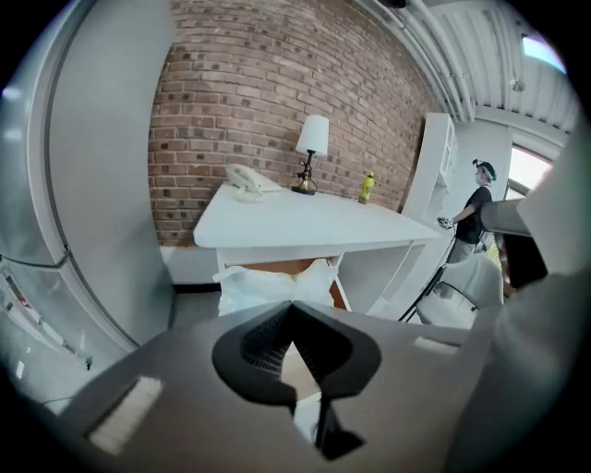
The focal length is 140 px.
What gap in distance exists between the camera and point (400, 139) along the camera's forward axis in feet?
3.21

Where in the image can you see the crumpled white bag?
(267, 283)

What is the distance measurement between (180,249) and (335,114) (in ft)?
4.15

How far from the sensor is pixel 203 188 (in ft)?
2.07

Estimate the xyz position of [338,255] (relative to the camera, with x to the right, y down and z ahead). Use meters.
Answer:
(0.129, 0.058, 0.391)

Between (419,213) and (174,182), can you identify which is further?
(419,213)

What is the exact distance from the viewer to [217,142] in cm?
55.3

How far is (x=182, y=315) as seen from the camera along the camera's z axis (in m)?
0.69

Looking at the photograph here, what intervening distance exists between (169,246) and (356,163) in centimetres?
138.0

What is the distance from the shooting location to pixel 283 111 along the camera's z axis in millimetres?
588

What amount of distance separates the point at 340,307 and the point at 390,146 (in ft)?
4.48

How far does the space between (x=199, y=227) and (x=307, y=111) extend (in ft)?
2.77

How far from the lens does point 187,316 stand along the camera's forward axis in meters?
0.70

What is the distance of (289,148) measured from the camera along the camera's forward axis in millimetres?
702

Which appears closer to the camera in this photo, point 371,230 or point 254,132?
point 371,230

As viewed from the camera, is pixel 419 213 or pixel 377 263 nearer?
pixel 377 263

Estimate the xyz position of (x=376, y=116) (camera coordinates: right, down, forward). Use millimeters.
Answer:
(632, -911, 785)

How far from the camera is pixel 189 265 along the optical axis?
0.77 meters
